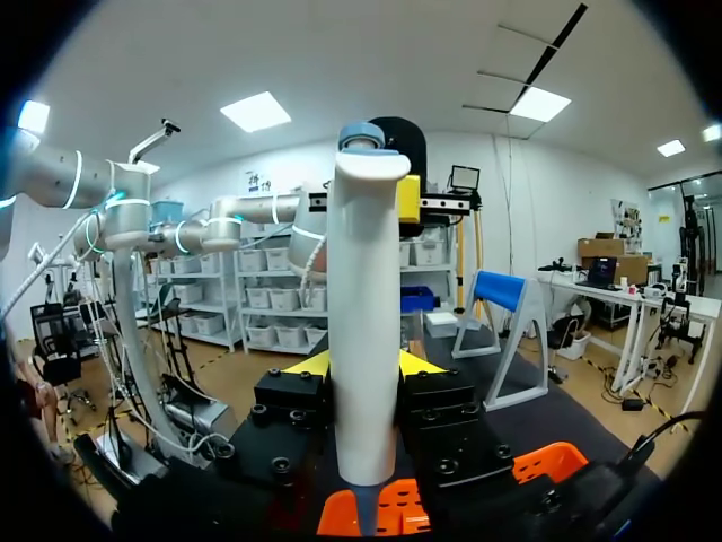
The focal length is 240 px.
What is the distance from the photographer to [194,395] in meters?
0.92

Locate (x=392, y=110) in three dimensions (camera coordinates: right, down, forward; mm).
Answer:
(283, -1672, 2195)

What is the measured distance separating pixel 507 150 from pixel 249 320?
4.00 metres

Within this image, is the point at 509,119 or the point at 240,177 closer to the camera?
the point at 509,119

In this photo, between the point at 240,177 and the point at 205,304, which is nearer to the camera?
the point at 205,304

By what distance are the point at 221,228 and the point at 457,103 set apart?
2.49 metres

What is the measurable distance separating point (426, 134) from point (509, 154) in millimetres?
1154

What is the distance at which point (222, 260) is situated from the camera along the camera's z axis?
7.892 feet

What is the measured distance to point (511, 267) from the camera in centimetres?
252.1

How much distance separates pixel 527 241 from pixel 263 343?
3401mm

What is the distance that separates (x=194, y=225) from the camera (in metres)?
0.70

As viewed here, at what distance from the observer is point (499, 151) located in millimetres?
2520

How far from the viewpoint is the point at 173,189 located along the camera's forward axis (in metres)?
3.09

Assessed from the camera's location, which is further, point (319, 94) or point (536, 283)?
point (319, 94)

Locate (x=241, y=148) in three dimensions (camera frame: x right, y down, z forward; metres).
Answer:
(-1.705, -1.587, 2.679)

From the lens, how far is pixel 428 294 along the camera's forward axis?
2.33m

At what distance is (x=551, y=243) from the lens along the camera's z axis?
2470mm

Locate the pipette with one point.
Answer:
(367, 317)
